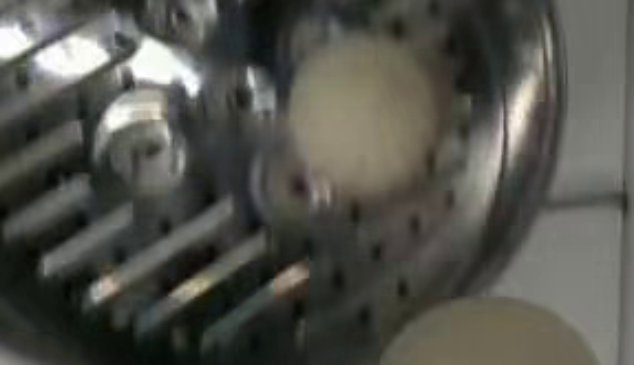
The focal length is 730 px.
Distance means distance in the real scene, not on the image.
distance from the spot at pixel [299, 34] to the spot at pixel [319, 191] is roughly 0.08 m
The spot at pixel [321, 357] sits 0.33 m from the camera.
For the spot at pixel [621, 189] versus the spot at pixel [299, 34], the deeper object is the spot at pixel [621, 189].
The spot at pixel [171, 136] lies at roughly 0.37 m from the camera.
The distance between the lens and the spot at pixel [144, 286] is 0.36 m.
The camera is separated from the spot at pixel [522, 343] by 0.22 m.
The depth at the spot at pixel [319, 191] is 0.37 m.
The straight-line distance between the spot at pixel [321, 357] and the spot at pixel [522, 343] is 0.13 m.
